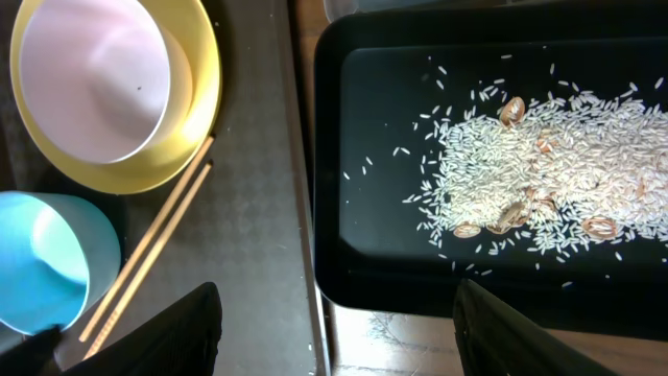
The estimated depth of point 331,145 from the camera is 246 millimetres.
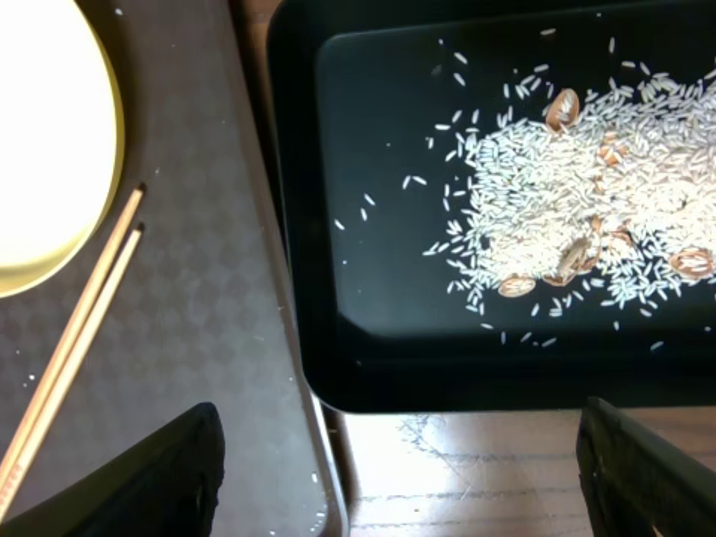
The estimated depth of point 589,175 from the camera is 221 millimetres.
